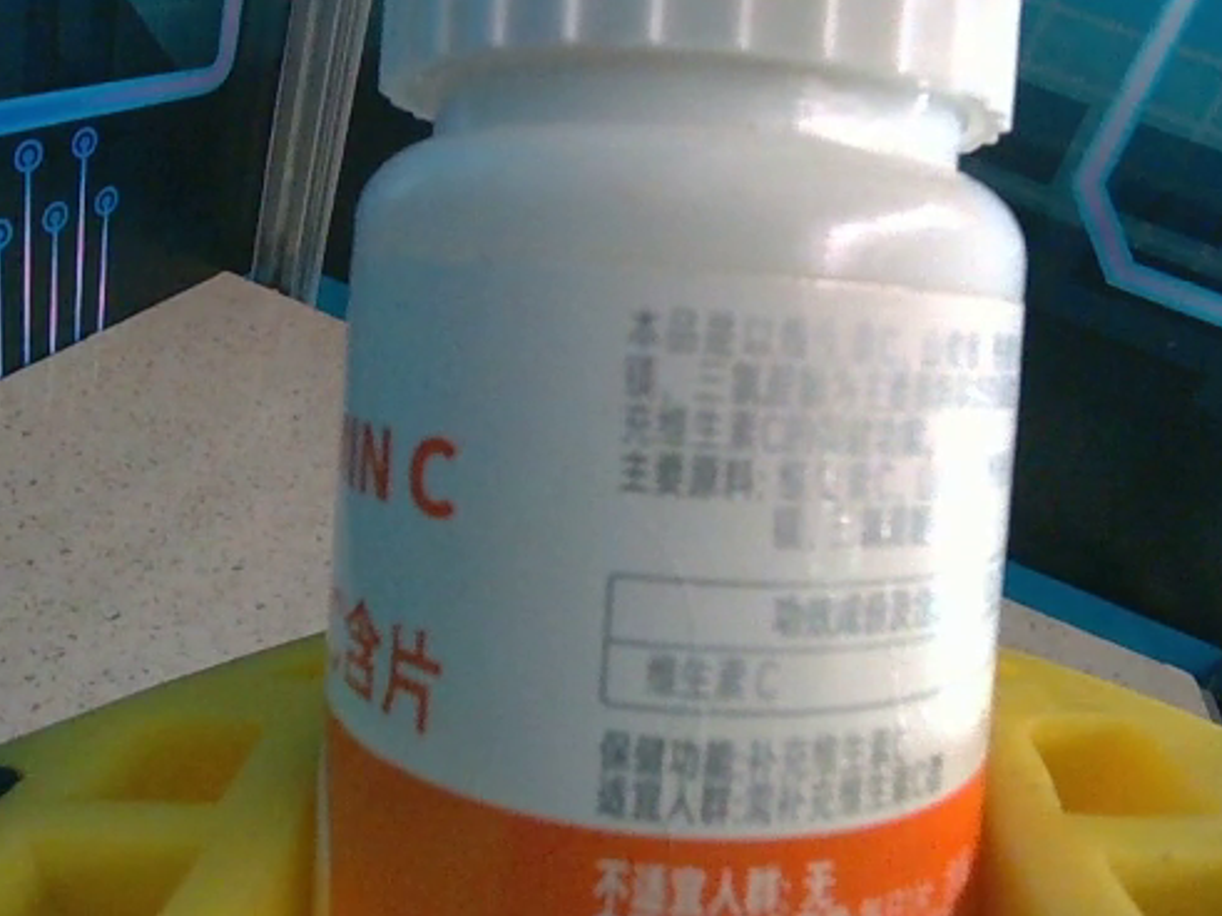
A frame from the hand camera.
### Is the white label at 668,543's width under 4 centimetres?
Yep.

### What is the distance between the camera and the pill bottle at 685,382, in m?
Roughly 0.045 metres.

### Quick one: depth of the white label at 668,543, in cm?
I'd estimate 4.5 centimetres.

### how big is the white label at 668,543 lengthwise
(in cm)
3.8 centimetres, roughly.

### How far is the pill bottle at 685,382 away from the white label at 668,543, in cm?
Around 0.8 centimetres, point to point.

